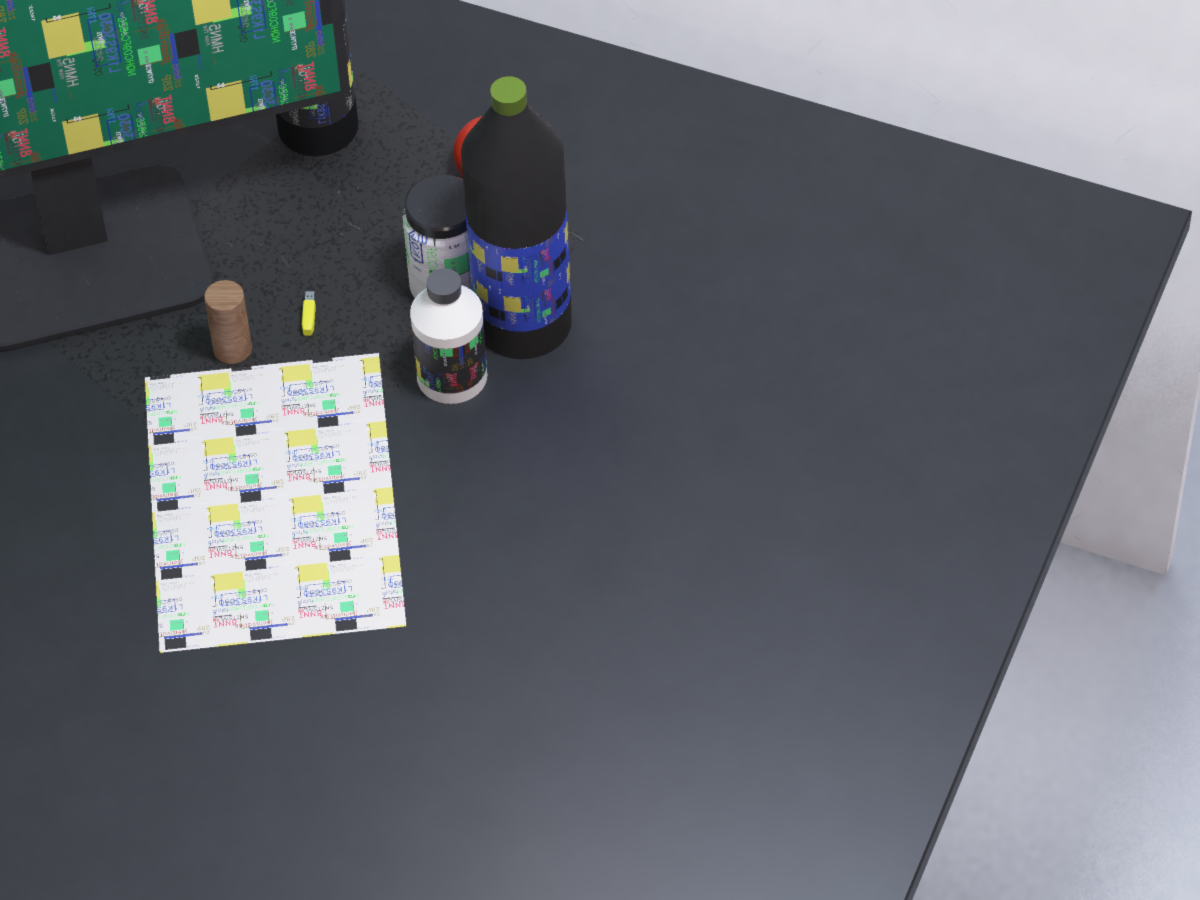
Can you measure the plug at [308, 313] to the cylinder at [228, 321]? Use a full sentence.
The vector from the plug at [308, 313] to the cylinder at [228, 321] has a length of 0.09 m.

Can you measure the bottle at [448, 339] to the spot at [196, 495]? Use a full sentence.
The vector from the bottle at [448, 339] to the spot at [196, 495] has a length of 0.26 m.

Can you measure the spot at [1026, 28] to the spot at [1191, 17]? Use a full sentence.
The vector from the spot at [1026, 28] to the spot at [1191, 17] has a length of 0.17 m.

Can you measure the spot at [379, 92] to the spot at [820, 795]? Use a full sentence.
The vector from the spot at [379, 92] to the spot at [820, 795] has a length of 0.87 m.

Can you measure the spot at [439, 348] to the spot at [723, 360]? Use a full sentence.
The vector from the spot at [439, 348] to the spot at [723, 360] has a length of 0.26 m.

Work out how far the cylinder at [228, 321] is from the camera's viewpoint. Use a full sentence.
The camera sees the cylinder at [228, 321] at a depth of 3.39 m.

